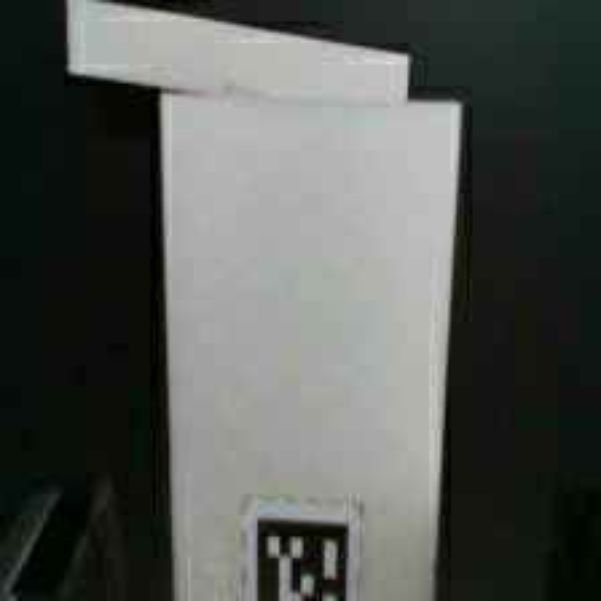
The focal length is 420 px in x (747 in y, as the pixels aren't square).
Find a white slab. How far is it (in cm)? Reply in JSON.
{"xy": [116, 41], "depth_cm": 20.9}
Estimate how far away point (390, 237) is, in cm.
8.6
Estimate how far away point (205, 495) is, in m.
0.090
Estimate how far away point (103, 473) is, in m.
0.264
